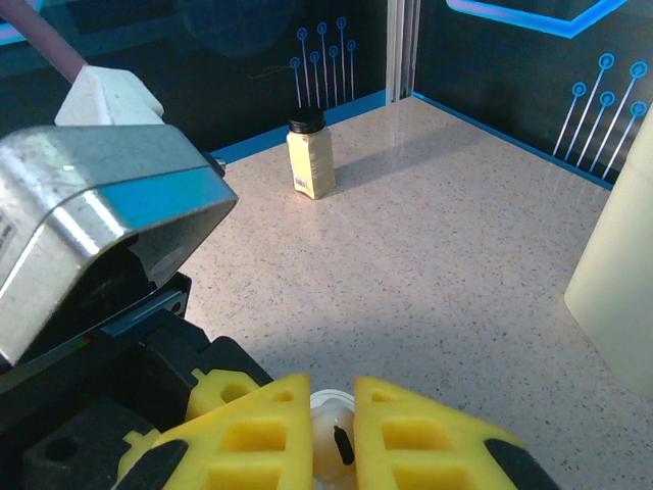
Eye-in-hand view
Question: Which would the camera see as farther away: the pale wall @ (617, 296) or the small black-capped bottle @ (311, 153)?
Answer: The small black-capped bottle.

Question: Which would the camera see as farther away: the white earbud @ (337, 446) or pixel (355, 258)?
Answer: Pixel (355, 258).

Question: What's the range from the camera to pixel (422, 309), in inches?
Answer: It's roughly 15.0 inches from the lens.

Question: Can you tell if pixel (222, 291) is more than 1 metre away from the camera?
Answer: Nope.

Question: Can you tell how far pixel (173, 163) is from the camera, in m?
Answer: Close to 0.080 metres.

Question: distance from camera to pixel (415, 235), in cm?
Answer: It's roughly 45.7 centimetres from the lens.

